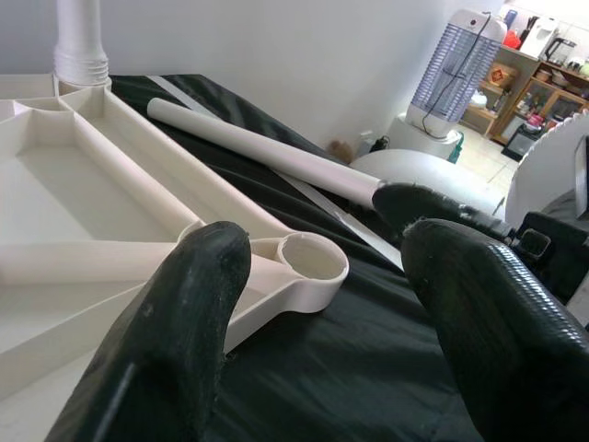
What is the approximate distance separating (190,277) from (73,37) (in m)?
0.323

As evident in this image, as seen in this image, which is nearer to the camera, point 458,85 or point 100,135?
point 100,135

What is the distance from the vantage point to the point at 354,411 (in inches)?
8.22

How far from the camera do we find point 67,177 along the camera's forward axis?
27.7 centimetres

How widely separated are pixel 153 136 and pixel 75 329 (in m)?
0.188

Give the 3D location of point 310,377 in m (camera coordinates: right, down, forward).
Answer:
(0.007, 0.093, 0.218)

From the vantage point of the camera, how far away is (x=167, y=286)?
0.064 m

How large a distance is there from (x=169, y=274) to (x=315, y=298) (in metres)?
0.188

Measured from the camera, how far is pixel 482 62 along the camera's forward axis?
1.078 meters

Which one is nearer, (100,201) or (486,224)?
(486,224)

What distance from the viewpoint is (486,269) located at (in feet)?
0.220

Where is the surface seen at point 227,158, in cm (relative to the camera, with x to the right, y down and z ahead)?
(-7.6, -6.5, 40.3)

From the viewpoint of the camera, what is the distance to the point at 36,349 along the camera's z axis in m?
0.166

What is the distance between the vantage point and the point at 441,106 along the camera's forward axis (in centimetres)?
116.5

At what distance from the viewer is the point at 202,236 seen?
0.270ft

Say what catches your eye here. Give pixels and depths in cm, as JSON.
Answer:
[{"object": "white appliance", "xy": [456, 64], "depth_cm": 110.1}, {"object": "loose white leg", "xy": [266, 152], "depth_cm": 39.3}]

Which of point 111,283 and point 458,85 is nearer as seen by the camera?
point 111,283

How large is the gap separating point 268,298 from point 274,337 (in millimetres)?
31
